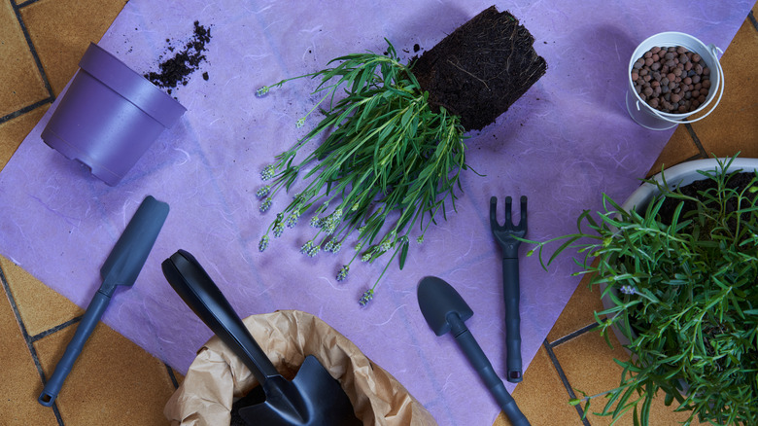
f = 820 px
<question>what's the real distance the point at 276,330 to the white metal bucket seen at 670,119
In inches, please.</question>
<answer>17.2</answer>
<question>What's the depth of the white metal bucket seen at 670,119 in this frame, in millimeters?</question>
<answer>815</answer>
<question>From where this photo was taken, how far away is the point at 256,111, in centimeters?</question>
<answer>86.6</answer>
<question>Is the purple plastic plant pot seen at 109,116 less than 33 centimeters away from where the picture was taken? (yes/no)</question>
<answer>no</answer>
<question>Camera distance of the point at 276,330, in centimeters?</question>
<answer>74.6</answer>
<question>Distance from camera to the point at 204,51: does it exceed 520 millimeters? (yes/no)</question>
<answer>yes</answer>
